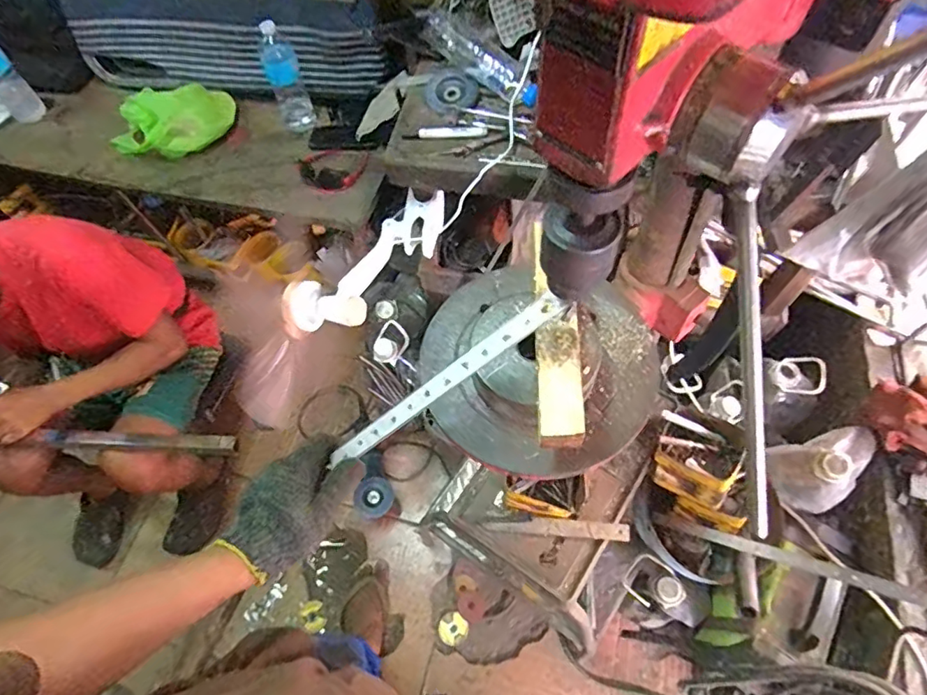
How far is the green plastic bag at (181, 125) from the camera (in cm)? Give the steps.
Opposite edges: (110, 140), (233, 126)
Real size ≈ 30.3 cm
Apparent size = sqrt((233 - 110)^2 + (140 - 126)^2) = 124 px
Focal length ≈ 550 px
Distance from the camera = focal length * real size / apparent size = 550 * 30.3 / 124 = 134.4 cm
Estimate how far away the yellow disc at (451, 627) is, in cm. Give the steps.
Opposite edges: (453, 611), (453, 647)
Real size ≈ 8.4 cm
Apparent size = 647 - 611 = 36 px
Distance from the camera = focal length * real size / apparent size = 550 * 8.4 / 36 = 128.3 cm
